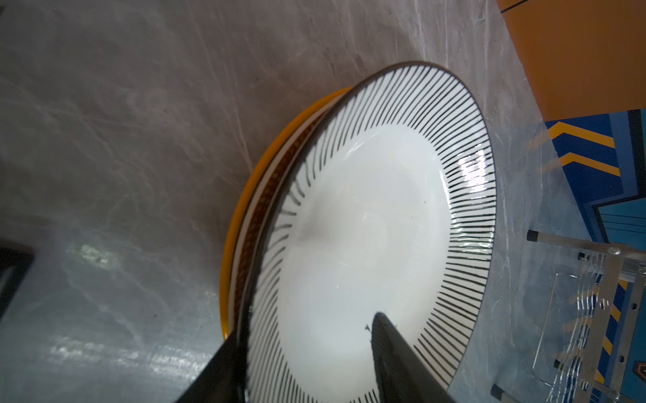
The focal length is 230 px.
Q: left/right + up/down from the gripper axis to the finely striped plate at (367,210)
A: right 3.4 centimetres / up 1.5 centimetres
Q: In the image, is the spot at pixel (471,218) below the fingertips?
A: no
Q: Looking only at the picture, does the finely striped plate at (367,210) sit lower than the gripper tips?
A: no
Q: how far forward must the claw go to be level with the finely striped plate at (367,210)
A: around 6.5 centimetres
